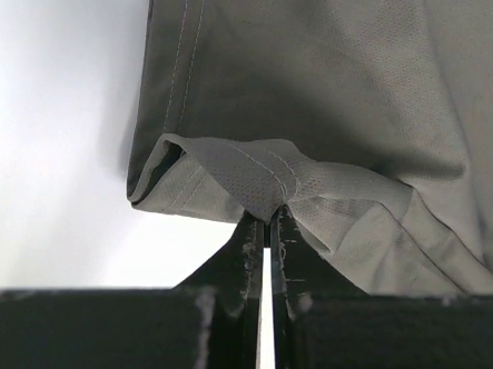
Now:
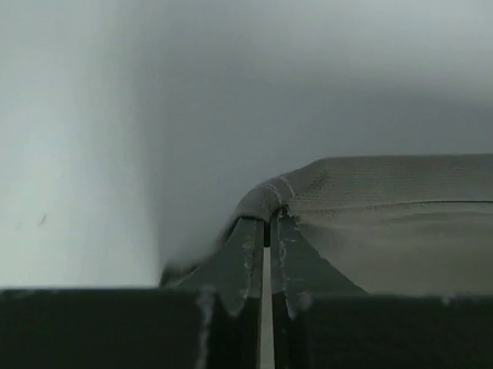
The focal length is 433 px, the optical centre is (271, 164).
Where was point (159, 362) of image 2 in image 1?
on the gripper
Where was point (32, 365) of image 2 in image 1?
on the gripper
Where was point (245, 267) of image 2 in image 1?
on the gripper
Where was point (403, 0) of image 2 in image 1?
out of view
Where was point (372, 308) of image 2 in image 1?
on the gripper
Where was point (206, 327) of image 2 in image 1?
on the gripper
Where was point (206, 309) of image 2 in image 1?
on the gripper
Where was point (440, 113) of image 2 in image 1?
out of view
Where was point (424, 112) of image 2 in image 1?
out of view
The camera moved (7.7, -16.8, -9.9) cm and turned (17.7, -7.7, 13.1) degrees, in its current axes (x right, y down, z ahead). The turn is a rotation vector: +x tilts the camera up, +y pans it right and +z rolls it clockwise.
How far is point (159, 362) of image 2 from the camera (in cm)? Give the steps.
Same point in image 1: it moves with the camera, so can't triangulate
Depth ≈ 3.0 cm
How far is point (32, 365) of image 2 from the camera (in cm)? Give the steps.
Same point in image 1: it moves with the camera, so can't triangulate
Depth ≈ 3.0 cm
